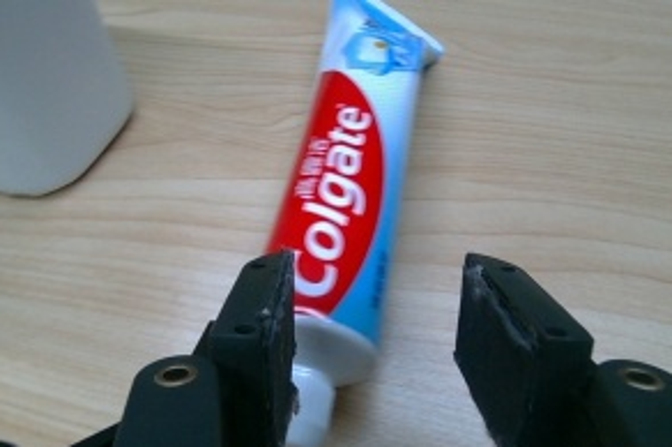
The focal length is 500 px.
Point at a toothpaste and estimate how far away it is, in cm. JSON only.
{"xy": [339, 206], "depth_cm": 13.5}
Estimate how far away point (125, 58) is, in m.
0.24
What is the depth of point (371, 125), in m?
0.15
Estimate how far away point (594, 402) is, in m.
0.07
